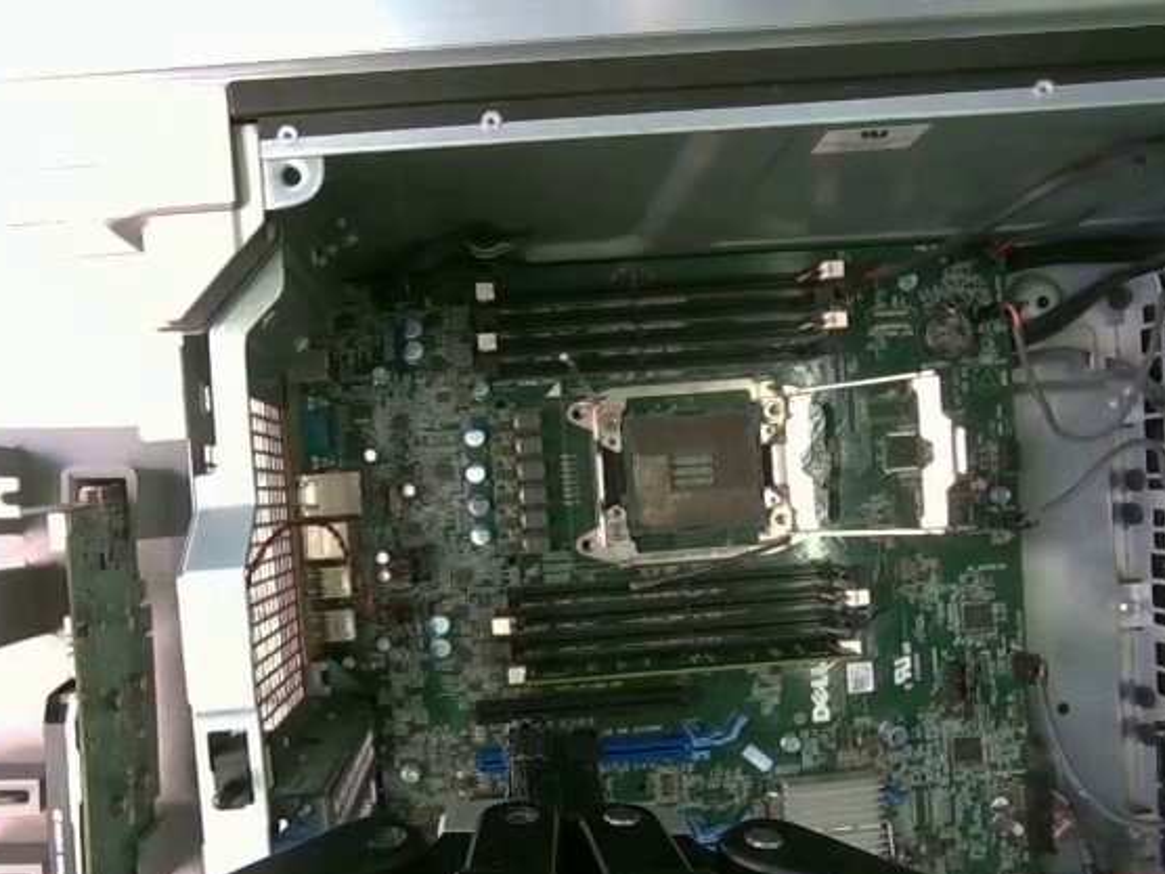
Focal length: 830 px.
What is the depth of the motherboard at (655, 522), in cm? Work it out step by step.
Actual span ≈ 23.2 cm
Edges: (647, 262), (665, 805)
Span in pixels = √((665 - 647)² + (805 - 262)²) = 543 px
Distance = focal length · actual span / span in pixels = 830 · 23.2 / 543 = 35.5 cm
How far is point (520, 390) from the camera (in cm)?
35.0
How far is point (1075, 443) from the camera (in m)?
0.360
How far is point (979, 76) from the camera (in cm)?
21.3
